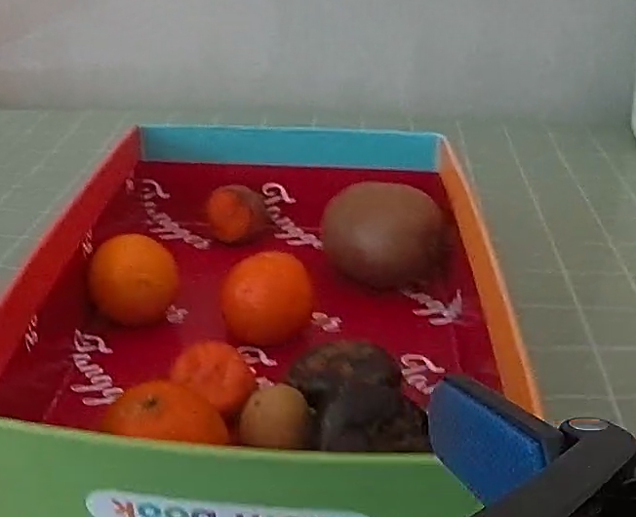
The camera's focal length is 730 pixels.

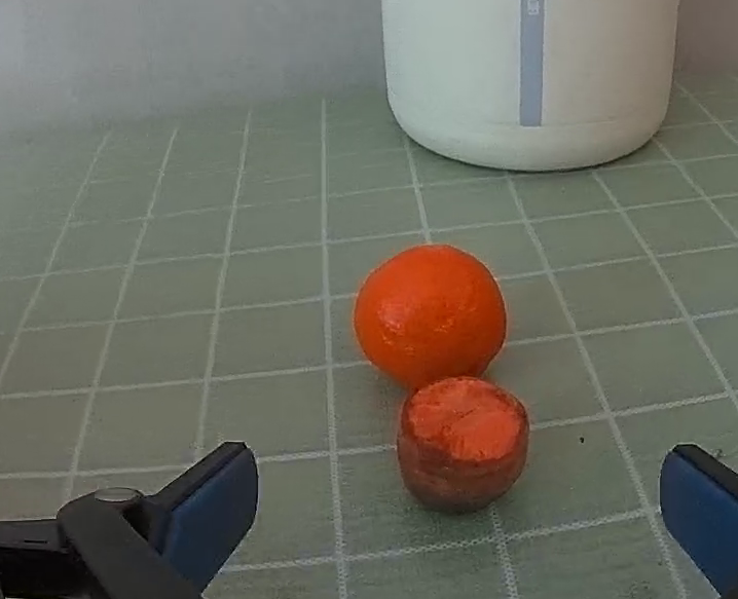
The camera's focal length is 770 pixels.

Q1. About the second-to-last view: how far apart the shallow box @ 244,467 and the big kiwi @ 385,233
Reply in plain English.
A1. The distance separating the shallow box @ 244,467 and the big kiwi @ 385,233 is roughly 0.171 meters.

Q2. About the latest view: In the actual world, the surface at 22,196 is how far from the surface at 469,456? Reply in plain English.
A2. The surface at 22,196 and the surface at 469,456 are 0.259 meters apart.

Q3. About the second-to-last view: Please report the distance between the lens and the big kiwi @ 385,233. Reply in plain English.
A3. From the lens, the big kiwi @ 385,233 is about 0.324 meters away.

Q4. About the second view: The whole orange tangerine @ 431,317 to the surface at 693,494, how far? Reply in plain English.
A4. The 3D distance between the whole orange tangerine @ 431,317 and the surface at 693,494 comes to 0.085 meters.

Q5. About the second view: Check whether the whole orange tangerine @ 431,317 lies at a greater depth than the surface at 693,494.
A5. yes

